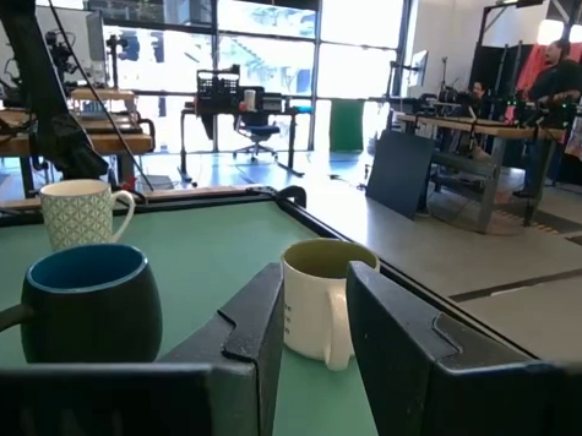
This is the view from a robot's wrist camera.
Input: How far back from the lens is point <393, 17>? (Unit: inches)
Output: 191.4 in
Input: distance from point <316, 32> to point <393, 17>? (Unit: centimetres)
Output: 107.3 cm
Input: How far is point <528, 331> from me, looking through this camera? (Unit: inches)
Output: 69.6 in
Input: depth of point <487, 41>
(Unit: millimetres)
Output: 3723 mm
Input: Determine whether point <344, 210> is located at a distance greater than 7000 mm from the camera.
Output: No
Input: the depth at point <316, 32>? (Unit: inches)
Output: 178.5 in
